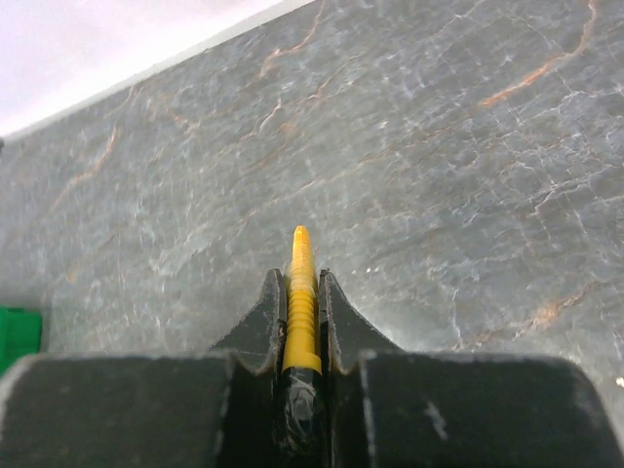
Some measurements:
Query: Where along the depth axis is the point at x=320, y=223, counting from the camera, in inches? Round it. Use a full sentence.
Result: The estimated depth of the point at x=320, y=223 from the camera is 14 in.
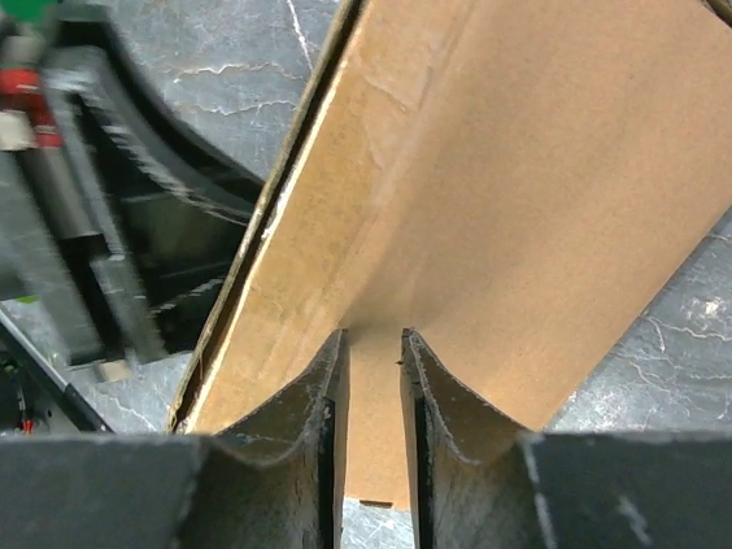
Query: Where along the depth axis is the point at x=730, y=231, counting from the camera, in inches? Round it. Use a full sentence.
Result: The estimated depth of the point at x=730, y=231 from the camera is 7 in.
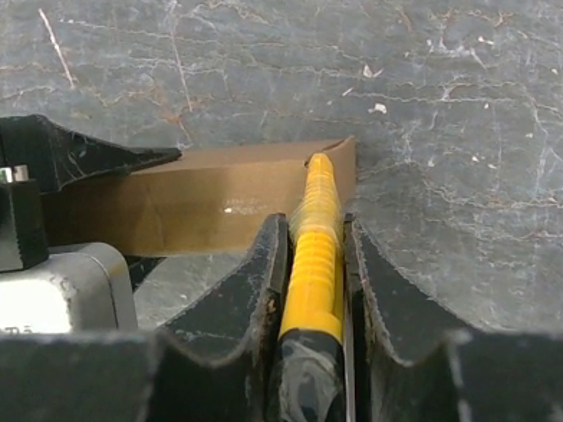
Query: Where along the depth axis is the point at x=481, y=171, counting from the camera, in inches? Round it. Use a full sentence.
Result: The estimated depth of the point at x=481, y=171 from the camera is 13 in.
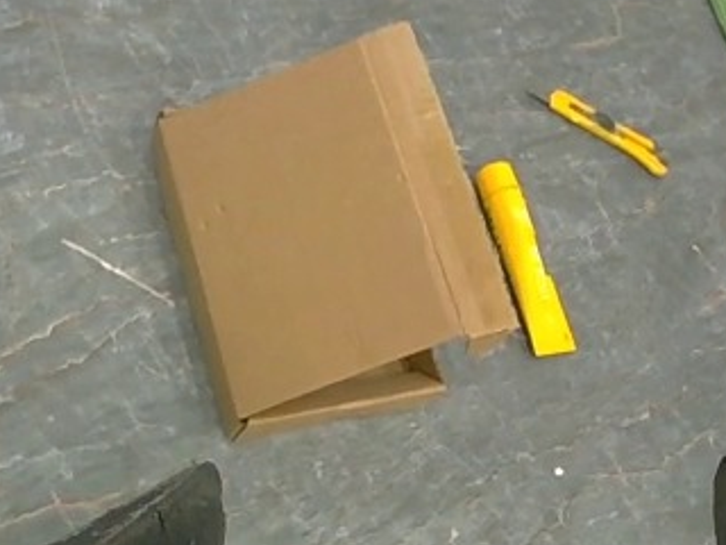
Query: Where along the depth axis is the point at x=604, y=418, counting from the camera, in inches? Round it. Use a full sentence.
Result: The estimated depth of the point at x=604, y=418 from the camera is 25 in.
